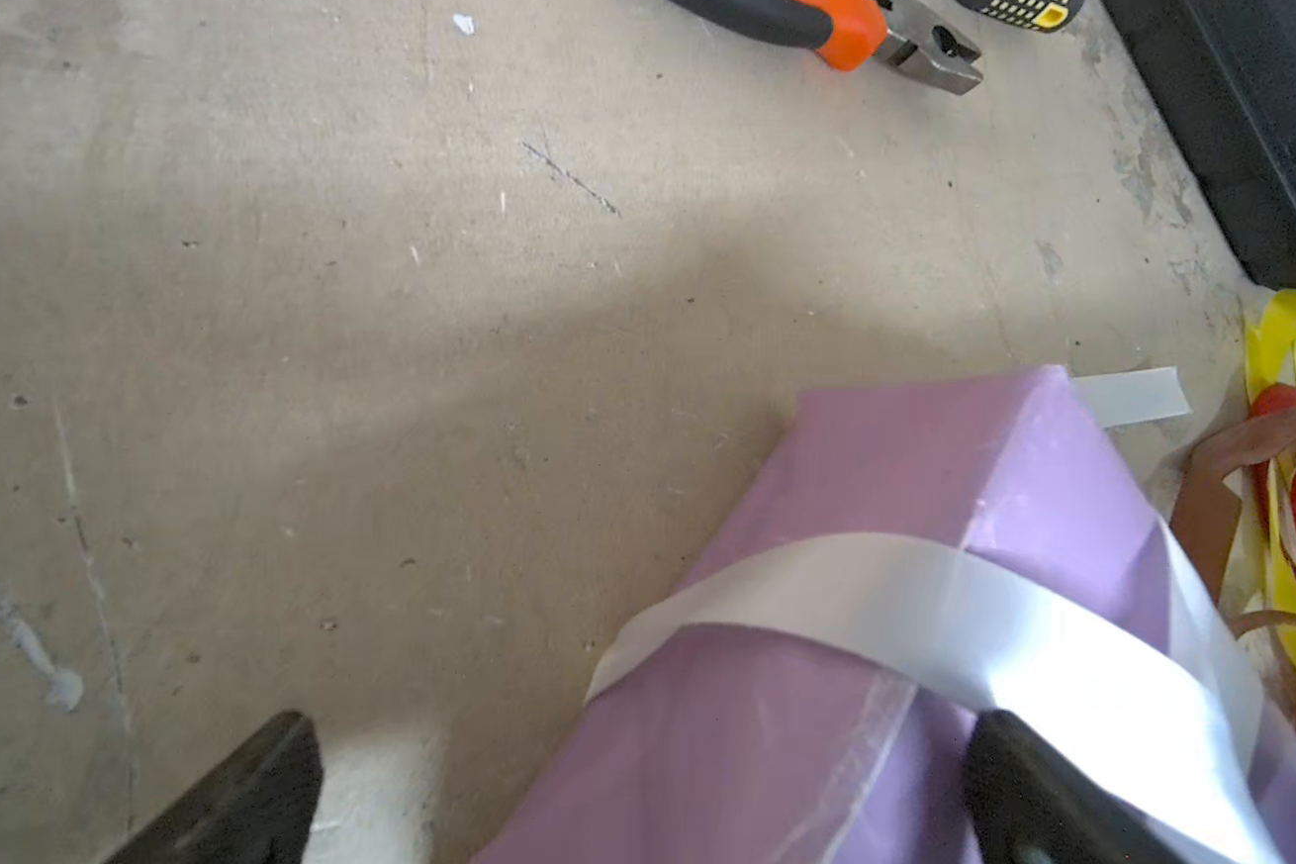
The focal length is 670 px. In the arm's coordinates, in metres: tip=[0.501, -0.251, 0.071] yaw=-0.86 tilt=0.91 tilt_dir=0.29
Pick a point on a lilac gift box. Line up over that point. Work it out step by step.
Lilac gift box: pixel (738, 828)
Spot straight below the gripper: (530, 710)
Offset right in the image ≈ 0.008 m
Offset up in the image ≈ -0.008 m
Image right, in the arm's axes = (cos(yaw), sin(yaw)) = (cos(-0.86), sin(-0.86)) = (0.652, -0.758)
Image up, in the arm's axes = (-sin(yaw), cos(yaw)) = (0.758, 0.652)
Move = offset right × image right + offset up × image up = 0.008 × (0.652, -0.758) + (-0.008) × (0.758, 0.652) = (-0.001, -0.011) m
Target = tip + move = (0.501, -0.251) + (-0.001, -0.011) = (0.500, -0.262) m
Length of the move = √((-0.001)² + (-0.011)²) = 0.011 m
Lined up before the move (within 0.02 m)? 0.011 < 0.02, so yes
